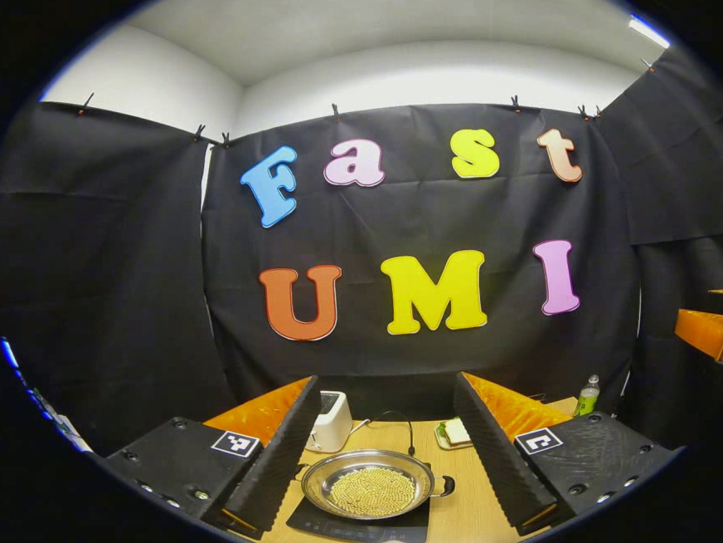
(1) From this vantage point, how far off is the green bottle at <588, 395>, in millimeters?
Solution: 412
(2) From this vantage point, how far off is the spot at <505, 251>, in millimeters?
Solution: 769
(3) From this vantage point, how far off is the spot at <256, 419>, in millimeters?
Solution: 92
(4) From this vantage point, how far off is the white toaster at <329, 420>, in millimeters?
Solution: 571
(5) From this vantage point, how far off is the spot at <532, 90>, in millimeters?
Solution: 796
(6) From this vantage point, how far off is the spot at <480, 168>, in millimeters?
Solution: 803
